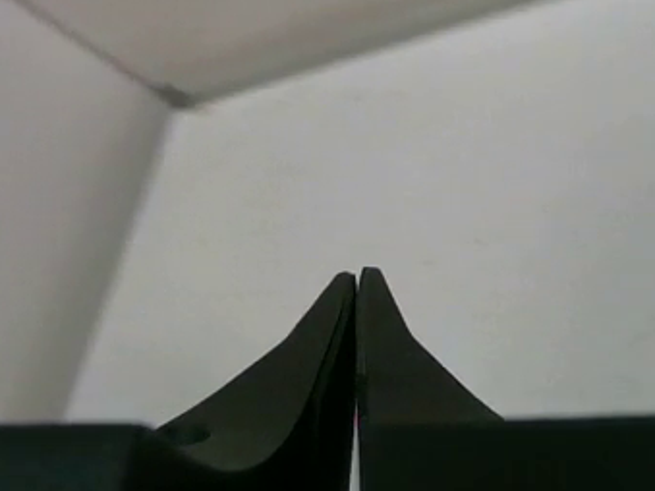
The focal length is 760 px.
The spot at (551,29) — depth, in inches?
21.3 in.
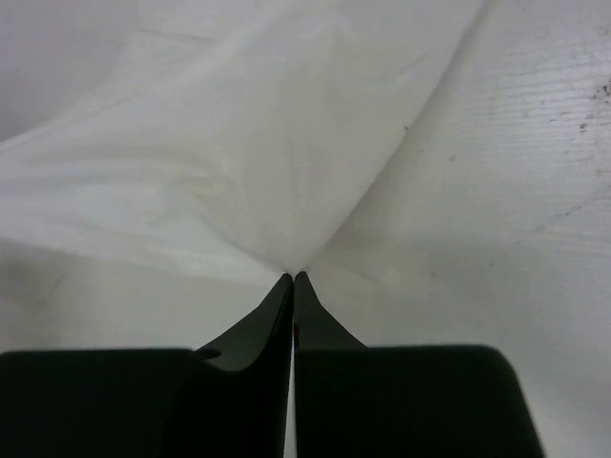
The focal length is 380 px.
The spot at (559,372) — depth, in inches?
7.0 in.
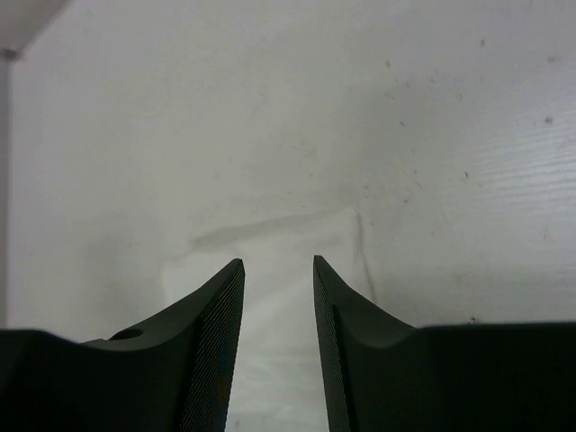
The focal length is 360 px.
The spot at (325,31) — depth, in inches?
9.3 in.
